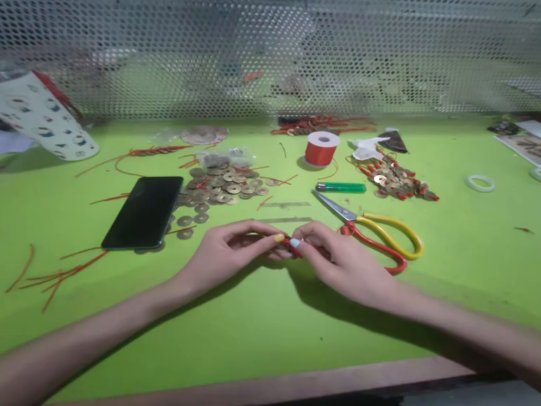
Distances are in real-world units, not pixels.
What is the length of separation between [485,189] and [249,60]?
745mm

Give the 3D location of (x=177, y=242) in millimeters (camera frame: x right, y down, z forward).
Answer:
(-128, 72, 322)

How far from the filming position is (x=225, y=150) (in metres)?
0.450

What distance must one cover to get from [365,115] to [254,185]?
1.449 feet

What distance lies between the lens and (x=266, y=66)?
64.3cm

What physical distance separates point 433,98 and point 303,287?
786 mm

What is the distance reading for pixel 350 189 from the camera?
382 millimetres

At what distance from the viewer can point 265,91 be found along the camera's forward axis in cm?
70.8

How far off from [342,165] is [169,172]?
1.085ft

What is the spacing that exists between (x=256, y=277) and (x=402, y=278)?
0.616ft

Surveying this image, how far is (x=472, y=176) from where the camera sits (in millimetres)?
403

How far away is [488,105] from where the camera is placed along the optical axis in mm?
587

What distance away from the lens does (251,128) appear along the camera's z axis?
509mm

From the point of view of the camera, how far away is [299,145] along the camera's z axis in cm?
47.3

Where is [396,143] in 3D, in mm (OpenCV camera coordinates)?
(288, -180, 475)

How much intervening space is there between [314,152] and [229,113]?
0.538m

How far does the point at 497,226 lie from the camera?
1.106ft

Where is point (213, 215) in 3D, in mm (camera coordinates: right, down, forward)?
(-87, 24, 354)
